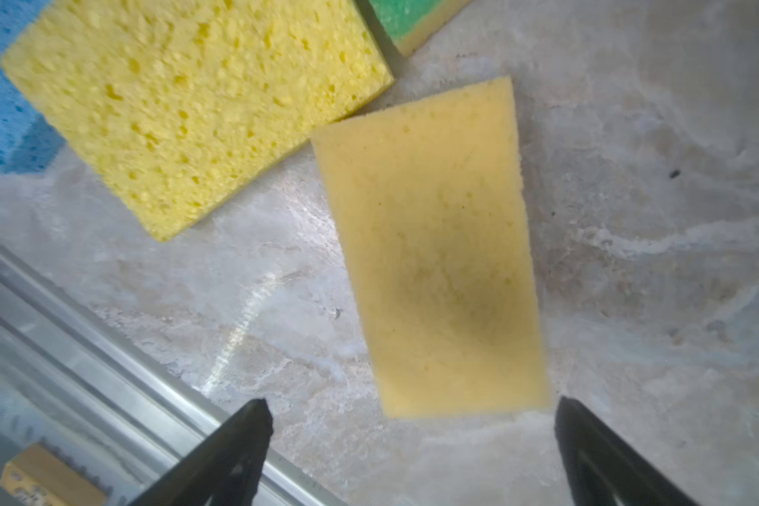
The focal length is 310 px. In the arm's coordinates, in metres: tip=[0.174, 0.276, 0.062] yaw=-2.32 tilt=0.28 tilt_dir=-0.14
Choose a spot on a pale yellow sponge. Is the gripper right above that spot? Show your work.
Pale yellow sponge: at (186, 72)
Going straight down, the gripper lands at: (421, 354)
Error right in the image ≈ -0.083 m
Error up in the image ≈ 0.100 m
Image right, in the arm's axes = (cos(yaw), sin(yaw)) = (cos(-2.32), sin(-2.32)) = (-0.681, -0.732)
Image up, in the arm's axes = (-sin(yaw), cos(yaw)) = (0.732, -0.681)
Move = error right × image right + error up × image up = -0.083 × (-0.681, -0.732) + 0.100 × (0.732, -0.681) = (0.130, -0.007) m
Goal = tip + move = (0.174, 0.276) + (0.130, -0.007) = (0.304, 0.269) m
Length of the move = √(0.130² + (-0.007)²) = 0.130 m
Lined up (within 0.02 m)? 0.130 ≥ 0.02, so no
